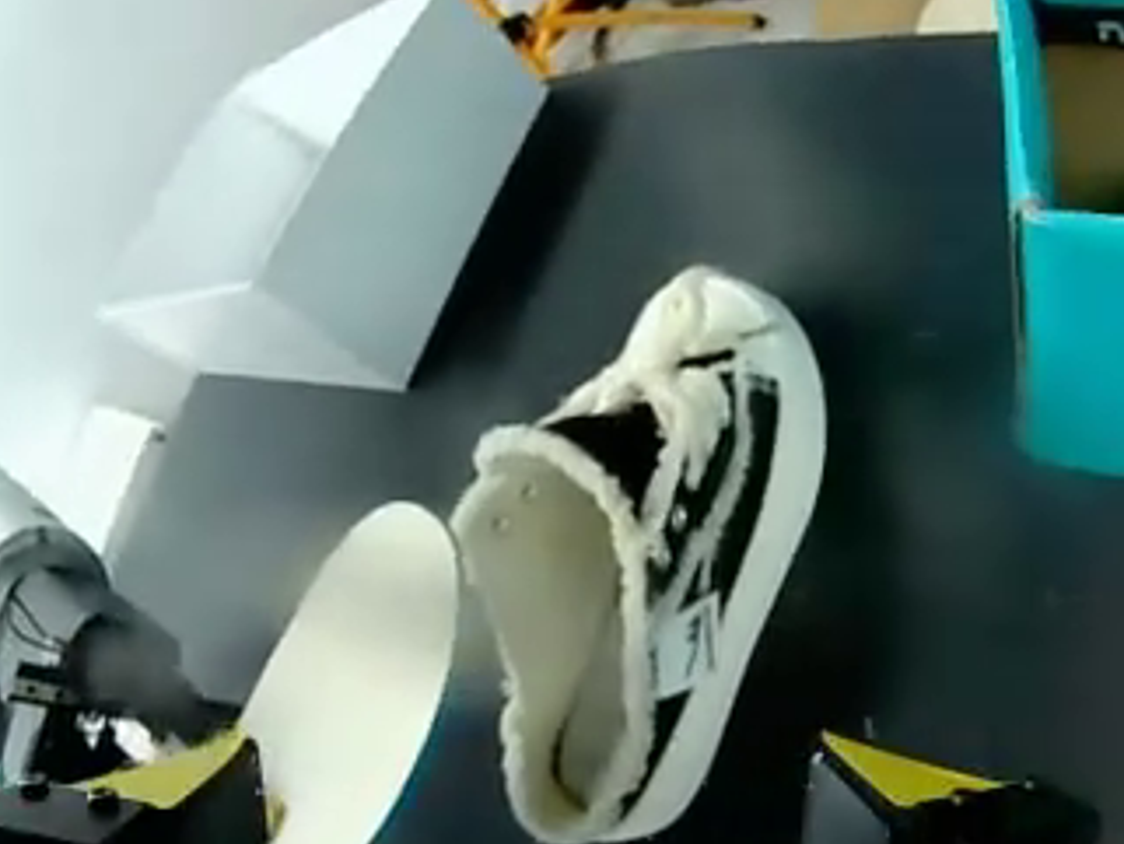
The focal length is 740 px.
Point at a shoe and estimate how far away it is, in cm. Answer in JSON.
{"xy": [667, 555], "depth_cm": 24.9}
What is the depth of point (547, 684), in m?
0.30
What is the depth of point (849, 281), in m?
0.34
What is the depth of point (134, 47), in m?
1.23
